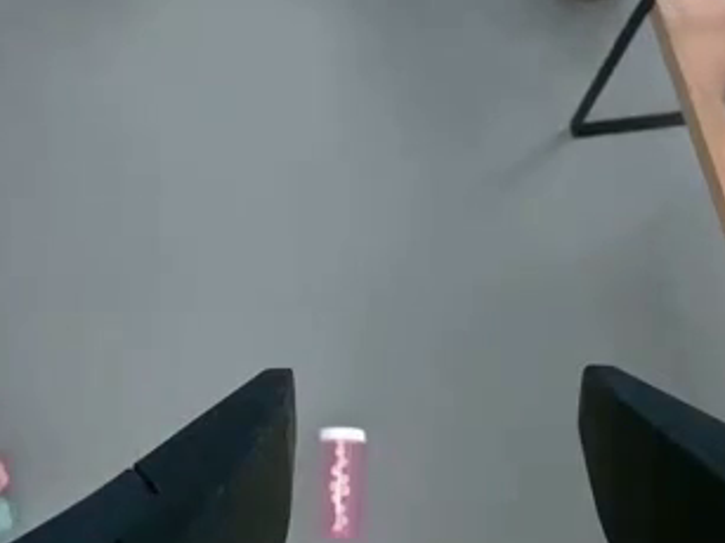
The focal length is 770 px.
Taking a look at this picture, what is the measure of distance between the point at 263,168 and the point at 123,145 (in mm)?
99

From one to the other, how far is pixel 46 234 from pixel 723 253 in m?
0.456

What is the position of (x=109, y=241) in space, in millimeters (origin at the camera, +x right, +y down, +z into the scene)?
(-167, -19, 513)

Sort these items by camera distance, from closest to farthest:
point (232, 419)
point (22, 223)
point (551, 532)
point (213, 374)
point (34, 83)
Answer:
point (232, 419)
point (551, 532)
point (213, 374)
point (22, 223)
point (34, 83)

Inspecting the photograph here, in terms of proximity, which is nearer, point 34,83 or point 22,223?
point 22,223

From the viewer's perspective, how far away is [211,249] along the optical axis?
0.512 meters

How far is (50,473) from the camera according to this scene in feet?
1.505

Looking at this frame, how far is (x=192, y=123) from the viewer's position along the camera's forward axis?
1.794ft

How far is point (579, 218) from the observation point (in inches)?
20.64

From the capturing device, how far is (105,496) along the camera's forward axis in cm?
6.8

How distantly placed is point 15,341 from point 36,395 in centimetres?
3.9

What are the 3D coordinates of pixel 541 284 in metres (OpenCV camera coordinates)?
(0.119, 0.009, 0.507)

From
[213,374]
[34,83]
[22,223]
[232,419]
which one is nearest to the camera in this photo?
[232,419]

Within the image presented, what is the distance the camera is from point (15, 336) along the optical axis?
48.9cm

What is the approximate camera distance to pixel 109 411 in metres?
0.473

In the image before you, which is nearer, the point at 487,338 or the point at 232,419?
the point at 232,419

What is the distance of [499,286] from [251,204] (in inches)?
6.90

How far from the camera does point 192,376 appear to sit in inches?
18.94

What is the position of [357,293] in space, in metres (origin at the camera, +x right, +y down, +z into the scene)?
(-0.003, 0.015, 0.502)

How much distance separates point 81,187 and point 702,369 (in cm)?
42.9

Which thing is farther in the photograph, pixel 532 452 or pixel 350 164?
pixel 350 164

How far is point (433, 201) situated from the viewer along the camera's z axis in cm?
52.7

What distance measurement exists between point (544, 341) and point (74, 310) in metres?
0.302
